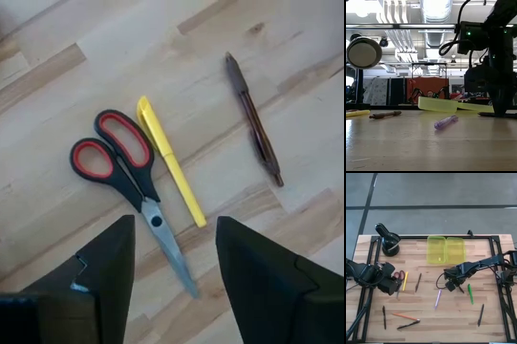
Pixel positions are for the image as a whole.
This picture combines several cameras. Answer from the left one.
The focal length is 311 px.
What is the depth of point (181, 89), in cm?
31.0
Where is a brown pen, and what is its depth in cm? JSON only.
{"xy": [254, 121], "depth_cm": 30.1}
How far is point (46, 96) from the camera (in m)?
0.31
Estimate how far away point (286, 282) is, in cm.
6.2
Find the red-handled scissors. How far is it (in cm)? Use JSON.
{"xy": [126, 172], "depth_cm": 29.8}
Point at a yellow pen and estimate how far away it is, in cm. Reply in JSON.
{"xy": [171, 163], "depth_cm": 29.5}
